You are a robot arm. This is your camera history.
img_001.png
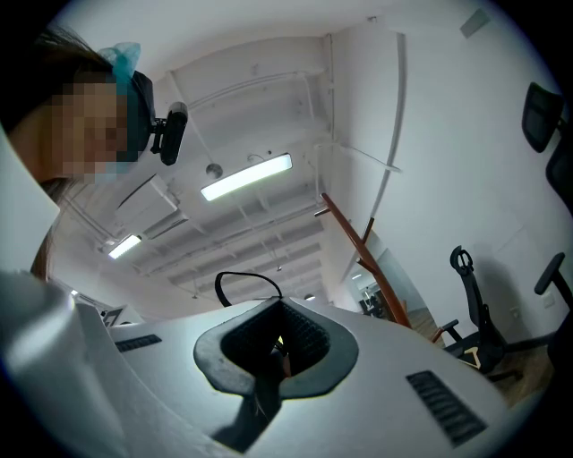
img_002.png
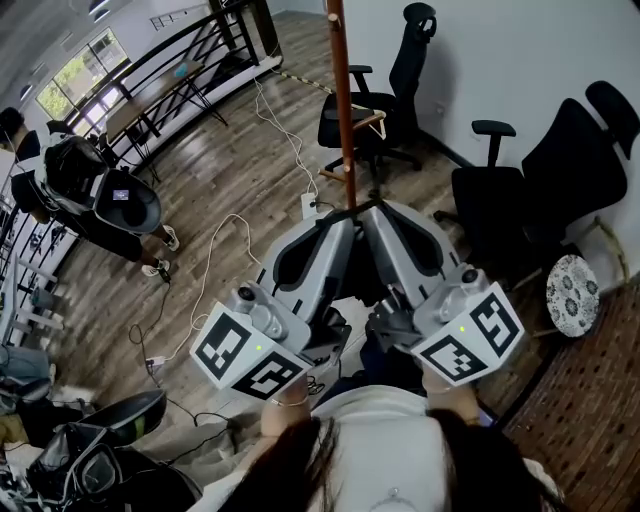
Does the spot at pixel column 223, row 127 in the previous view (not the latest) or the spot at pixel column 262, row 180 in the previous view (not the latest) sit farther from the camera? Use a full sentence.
Given the spot at pixel column 223, row 127 in the previous view (not the latest) and the spot at pixel column 262, row 180 in the previous view (not the latest), the farther one from the lens is the spot at pixel column 262, row 180 in the previous view (not the latest).
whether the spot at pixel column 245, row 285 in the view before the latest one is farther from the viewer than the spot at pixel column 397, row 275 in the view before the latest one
yep
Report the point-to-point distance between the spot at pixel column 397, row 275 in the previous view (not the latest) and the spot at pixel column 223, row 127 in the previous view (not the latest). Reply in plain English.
Straight-line distance, the spot at pixel column 397, row 275 in the previous view (not the latest) to the spot at pixel column 223, row 127 in the previous view (not the latest): 5.85 m.
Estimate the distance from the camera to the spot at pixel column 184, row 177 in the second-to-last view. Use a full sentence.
The distance between the lens and the spot at pixel column 184, row 177 in the second-to-last view is 1.74 m.
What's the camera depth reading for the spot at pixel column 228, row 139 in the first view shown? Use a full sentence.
Along the camera's viewing axis, the spot at pixel column 228, row 139 in the first view shown is 1.63 m out.
